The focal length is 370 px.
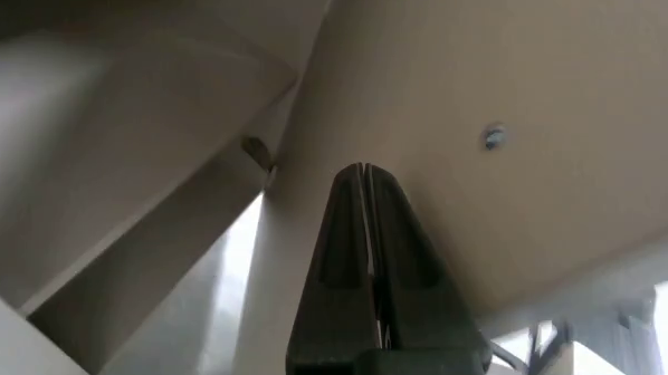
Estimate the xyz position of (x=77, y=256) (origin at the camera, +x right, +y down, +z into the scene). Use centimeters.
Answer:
(-19.5, 5.2, 27.6)

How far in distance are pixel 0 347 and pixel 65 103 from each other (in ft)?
0.73

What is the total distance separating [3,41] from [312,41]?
1.034ft

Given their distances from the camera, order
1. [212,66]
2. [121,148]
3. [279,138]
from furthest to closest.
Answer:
[279,138], [212,66], [121,148]

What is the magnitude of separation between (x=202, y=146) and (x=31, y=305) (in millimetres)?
193

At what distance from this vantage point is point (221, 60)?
17.88 inches

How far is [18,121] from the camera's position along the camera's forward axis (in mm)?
322

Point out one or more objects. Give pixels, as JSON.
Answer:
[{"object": "screw", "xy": [493, 135]}]

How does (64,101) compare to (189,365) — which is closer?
(64,101)

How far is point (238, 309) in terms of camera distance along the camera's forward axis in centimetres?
69.7

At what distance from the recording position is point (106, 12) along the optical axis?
0.44 metres

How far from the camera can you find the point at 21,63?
1.177ft

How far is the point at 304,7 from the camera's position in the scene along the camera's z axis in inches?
16.74

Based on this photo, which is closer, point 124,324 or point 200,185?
point 124,324

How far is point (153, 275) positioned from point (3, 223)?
0.30 meters

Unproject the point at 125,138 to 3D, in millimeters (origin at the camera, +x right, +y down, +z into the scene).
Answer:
(-200, -47, 351)

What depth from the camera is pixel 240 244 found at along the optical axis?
74.8 cm

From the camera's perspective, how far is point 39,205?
28.7 cm
